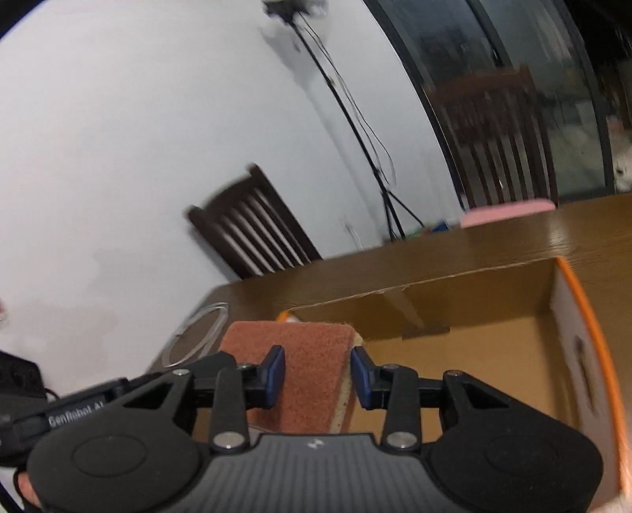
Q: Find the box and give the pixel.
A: (474,339)
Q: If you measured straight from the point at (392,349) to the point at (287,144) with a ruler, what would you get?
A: 124.2 centimeters.
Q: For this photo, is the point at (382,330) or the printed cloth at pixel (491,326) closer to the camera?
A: I don't see the printed cloth anywhere in the frame.
